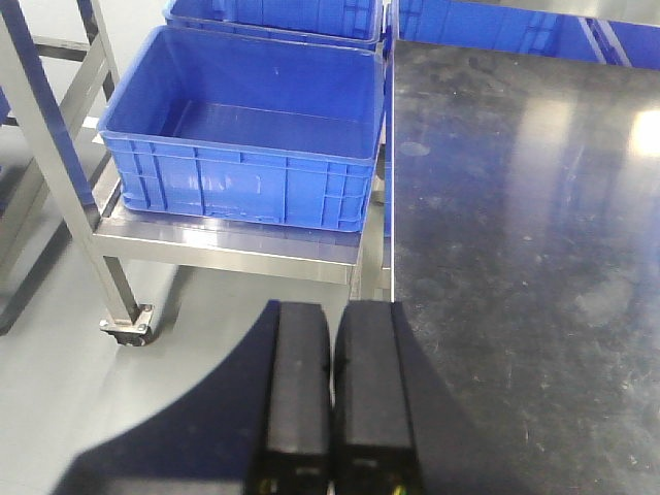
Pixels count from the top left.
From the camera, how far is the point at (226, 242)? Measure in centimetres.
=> 82.3
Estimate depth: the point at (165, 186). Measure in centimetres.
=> 81.3
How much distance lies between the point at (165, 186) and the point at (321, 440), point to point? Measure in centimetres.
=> 77.9
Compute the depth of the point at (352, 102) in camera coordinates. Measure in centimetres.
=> 102.3
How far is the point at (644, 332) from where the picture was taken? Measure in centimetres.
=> 32.1
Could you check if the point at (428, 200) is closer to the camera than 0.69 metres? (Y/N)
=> Y.
